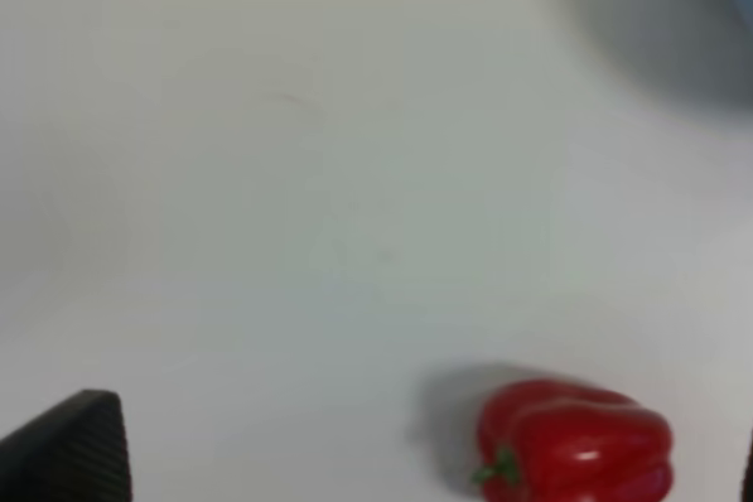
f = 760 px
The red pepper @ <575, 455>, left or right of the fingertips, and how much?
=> 6.7 centimeters right
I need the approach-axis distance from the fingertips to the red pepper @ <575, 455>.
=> 16.1 centimeters
